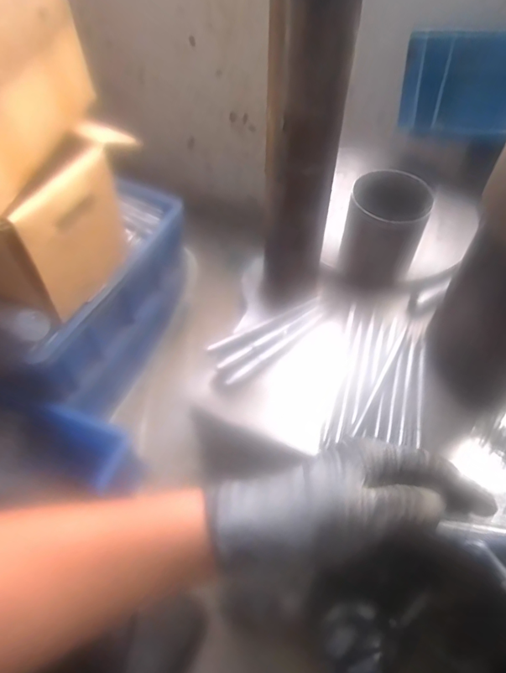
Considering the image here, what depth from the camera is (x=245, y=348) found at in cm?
49.4

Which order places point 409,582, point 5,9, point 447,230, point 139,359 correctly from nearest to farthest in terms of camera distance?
point 5,9, point 447,230, point 409,582, point 139,359

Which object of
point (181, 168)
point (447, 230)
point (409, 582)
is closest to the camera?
point (447, 230)

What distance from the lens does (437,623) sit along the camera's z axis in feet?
2.261

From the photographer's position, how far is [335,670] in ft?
2.239

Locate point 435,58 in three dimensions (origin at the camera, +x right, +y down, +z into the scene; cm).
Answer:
(22.5, -34.2, 56.5)

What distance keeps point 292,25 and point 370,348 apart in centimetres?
30.2

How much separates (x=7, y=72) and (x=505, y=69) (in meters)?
0.564

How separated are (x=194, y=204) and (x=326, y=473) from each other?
1.081 metres

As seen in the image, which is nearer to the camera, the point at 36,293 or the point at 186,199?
the point at 36,293

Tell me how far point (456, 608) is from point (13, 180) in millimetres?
857

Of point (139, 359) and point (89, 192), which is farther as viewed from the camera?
point (139, 359)

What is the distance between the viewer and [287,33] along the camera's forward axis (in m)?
0.325

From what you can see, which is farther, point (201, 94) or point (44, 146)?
point (201, 94)

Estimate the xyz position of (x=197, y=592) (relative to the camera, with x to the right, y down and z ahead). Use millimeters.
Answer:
(-84, 397, 721)

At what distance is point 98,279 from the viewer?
0.753m

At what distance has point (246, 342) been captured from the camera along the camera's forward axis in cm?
49.7

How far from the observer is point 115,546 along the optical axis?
0.924ft

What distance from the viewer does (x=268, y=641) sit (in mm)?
707

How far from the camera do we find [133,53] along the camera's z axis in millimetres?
1050

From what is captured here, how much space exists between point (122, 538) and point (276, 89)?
335mm

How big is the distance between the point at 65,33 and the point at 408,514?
67.0 centimetres

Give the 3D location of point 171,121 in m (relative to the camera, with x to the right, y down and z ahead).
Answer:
(-0.191, -0.510, 1.127)
